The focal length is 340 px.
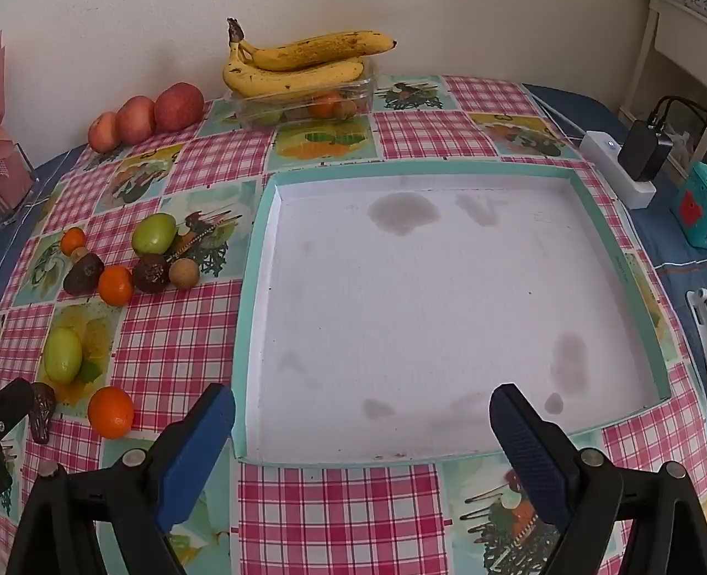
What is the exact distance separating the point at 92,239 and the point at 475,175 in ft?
1.397

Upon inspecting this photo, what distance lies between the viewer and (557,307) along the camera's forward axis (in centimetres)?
22.5

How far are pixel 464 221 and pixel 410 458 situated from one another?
0.634 ft

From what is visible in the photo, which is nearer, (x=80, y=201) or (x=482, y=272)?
(x=482, y=272)

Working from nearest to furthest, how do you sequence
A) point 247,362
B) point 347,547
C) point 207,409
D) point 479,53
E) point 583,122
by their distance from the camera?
1. point 207,409
2. point 347,547
3. point 247,362
4. point 583,122
5. point 479,53

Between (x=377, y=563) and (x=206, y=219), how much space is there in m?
0.318

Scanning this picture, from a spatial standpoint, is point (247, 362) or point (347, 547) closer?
point (347, 547)

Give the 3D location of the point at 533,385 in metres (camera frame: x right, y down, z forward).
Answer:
(0.120, 0.065, 0.197)

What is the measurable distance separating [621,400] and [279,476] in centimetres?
24.6

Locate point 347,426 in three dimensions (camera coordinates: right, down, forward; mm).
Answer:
(-4, 85, 196)

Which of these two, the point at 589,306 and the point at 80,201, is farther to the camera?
the point at 80,201

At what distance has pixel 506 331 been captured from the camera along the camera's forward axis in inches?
8.63

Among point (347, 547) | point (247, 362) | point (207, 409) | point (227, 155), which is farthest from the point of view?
point (227, 155)

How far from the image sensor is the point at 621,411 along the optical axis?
17.7 centimetres

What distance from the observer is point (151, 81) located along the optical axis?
0.424 meters

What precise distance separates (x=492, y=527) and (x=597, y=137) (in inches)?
17.22

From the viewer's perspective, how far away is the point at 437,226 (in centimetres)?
27.4

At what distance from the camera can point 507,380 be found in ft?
0.661

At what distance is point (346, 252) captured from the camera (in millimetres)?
265

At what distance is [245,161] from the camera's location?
0.343m

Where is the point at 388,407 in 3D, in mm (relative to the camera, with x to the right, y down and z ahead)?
(21, 74, 200)

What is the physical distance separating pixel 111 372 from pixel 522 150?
462mm

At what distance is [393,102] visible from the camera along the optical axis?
1.345 feet
